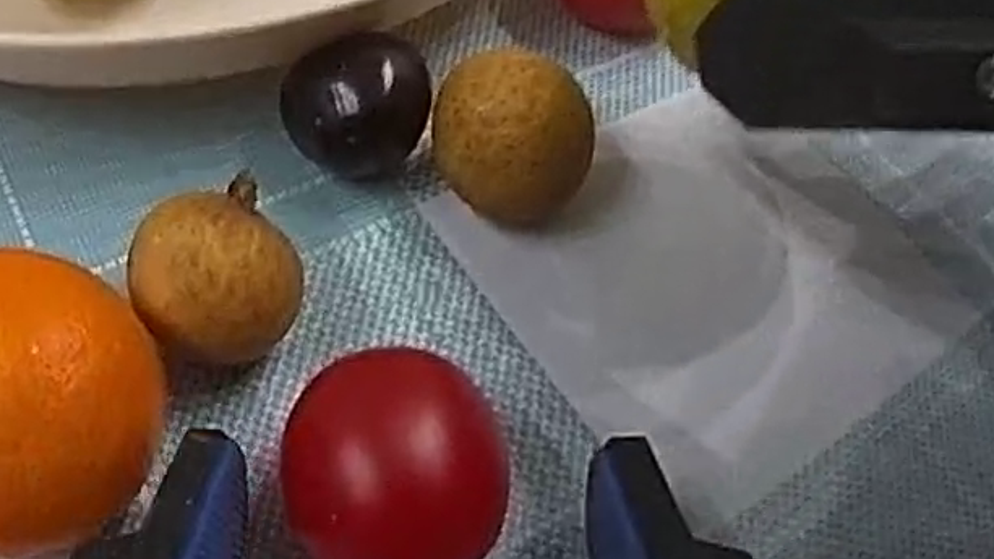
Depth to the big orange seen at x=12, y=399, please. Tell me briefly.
12.7 cm or so.
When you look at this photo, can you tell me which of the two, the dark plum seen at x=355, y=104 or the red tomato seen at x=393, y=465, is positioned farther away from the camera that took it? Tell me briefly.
I'd go with the dark plum.
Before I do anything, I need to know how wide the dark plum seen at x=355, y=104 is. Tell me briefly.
3.0 cm, roughly.
